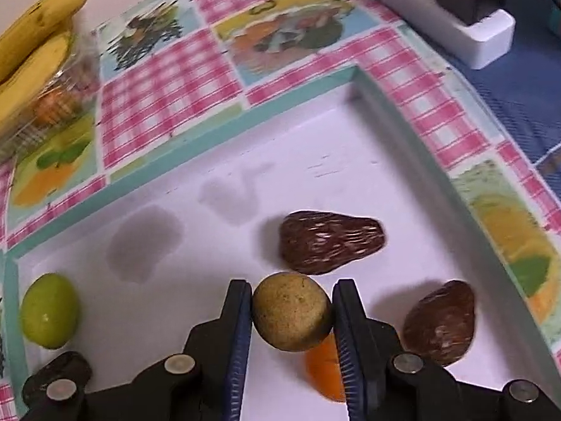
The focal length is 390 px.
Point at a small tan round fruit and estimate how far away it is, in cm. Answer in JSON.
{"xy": [290, 309], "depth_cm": 10.7}
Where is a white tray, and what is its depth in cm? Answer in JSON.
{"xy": [150, 263], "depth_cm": 23.2}
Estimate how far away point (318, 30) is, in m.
0.29
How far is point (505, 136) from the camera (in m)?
0.22
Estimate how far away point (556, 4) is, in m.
0.22
